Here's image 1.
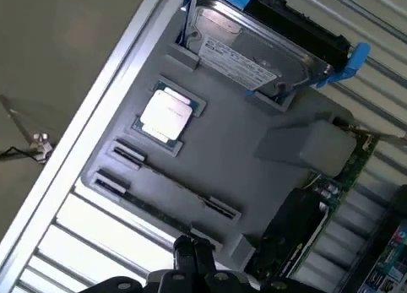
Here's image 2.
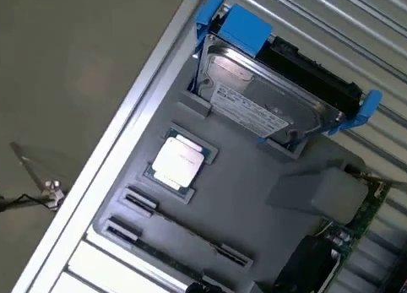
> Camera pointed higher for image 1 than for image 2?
no
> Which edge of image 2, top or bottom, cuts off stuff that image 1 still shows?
bottom
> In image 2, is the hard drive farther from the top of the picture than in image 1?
yes
